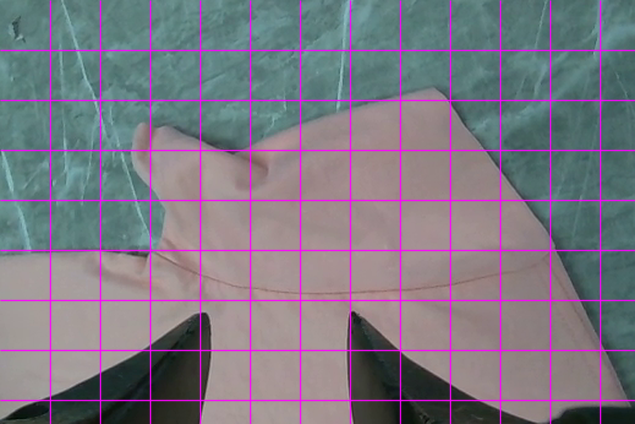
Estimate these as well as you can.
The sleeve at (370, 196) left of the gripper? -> no
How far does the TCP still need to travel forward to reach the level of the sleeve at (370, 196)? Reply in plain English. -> Only counting the approach direction, the sleeve at (370, 196) is forward of the fingertip plane by 11.3 cm.
